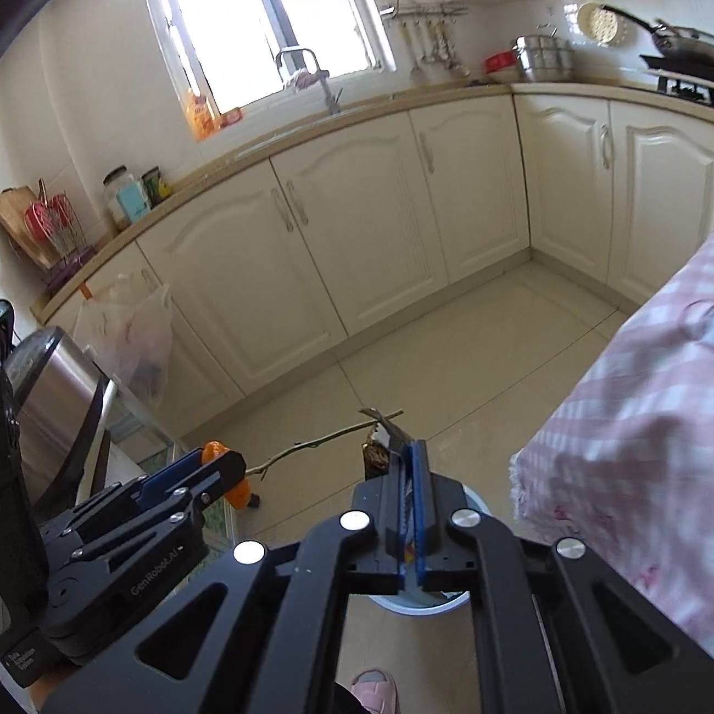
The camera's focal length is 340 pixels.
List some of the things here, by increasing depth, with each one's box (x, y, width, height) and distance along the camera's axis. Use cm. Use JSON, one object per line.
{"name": "white plastic bucket", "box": [369, 485, 121, 131], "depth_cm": 46.8}
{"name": "clear plastic bag", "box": [72, 274, 100, 132], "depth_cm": 65.6}
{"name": "silver faucet", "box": [275, 46, 67, 69], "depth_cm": 98.6}

